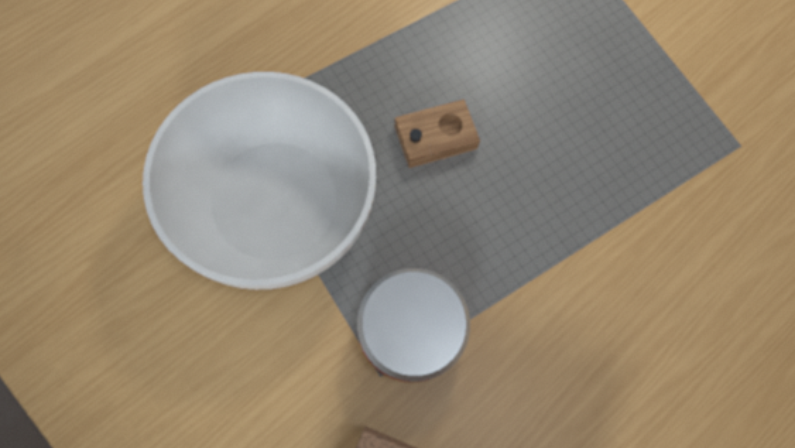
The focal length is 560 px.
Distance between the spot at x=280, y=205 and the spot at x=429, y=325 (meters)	0.162
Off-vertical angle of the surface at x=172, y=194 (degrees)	27
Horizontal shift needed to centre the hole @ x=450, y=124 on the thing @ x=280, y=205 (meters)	0.162
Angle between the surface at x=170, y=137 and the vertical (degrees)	6
